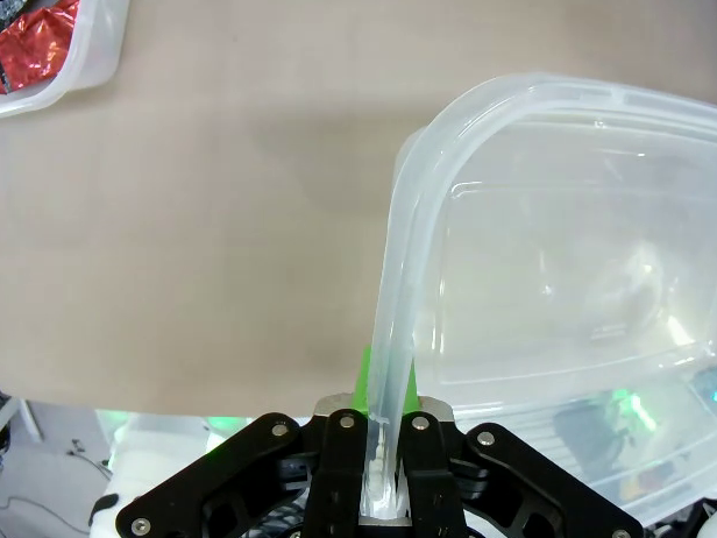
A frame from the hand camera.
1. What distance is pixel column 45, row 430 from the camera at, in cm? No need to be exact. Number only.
140
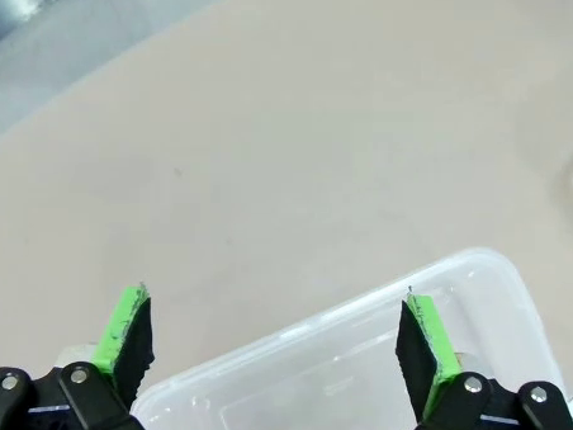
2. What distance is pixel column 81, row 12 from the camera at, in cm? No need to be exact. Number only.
147
